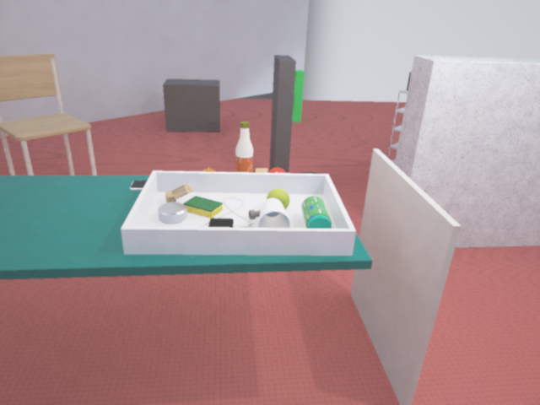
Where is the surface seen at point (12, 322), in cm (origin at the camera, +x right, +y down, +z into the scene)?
(-103.8, 48.4, 166.8)

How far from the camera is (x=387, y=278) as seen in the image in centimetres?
149.2

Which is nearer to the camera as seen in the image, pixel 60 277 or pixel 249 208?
pixel 60 277

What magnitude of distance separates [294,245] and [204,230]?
0.235 m

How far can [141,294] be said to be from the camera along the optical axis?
6.096 ft

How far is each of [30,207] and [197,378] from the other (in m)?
0.795

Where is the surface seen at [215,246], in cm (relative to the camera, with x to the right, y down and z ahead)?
(-14.2, 11.5, 107.7)

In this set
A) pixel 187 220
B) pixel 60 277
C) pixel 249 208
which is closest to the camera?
pixel 60 277

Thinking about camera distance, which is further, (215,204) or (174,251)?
(215,204)

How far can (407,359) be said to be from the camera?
4.378 feet

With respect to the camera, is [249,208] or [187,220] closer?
[187,220]

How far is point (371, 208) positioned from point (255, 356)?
0.726 metres

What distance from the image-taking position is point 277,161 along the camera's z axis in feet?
9.032

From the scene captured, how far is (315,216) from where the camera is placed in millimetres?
1156

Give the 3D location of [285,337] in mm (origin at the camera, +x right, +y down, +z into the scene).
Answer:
(62, 541, 1655)

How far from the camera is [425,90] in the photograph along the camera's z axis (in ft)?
6.399

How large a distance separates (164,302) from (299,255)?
0.946 m

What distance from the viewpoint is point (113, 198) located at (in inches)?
53.72

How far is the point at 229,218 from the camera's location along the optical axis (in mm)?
1270

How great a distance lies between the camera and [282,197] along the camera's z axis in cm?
127.7

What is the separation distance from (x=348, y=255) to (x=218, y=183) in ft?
1.758

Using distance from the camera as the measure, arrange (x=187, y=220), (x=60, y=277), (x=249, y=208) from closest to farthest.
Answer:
(x=60, y=277), (x=187, y=220), (x=249, y=208)

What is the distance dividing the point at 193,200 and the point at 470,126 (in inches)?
57.69
